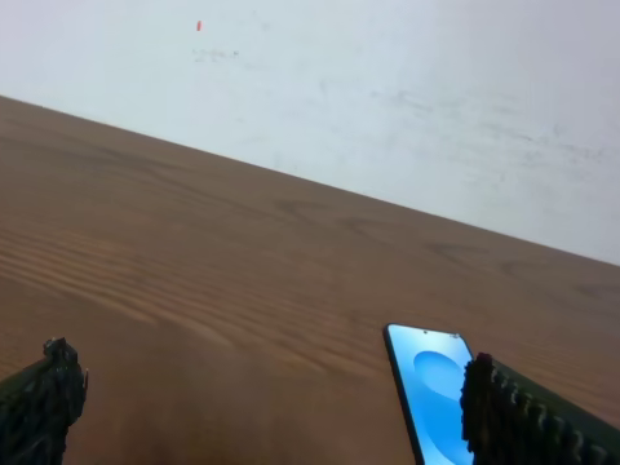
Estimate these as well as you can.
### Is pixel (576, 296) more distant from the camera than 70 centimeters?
Nope.

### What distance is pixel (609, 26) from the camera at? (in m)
Estimated at 0.509 meters.

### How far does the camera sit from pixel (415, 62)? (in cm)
Close to 53.8 centimeters.

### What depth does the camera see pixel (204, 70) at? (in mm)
Estimated at 556 millimeters.

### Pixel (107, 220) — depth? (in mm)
It's about 404 millimeters away.

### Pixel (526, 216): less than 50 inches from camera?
Yep.

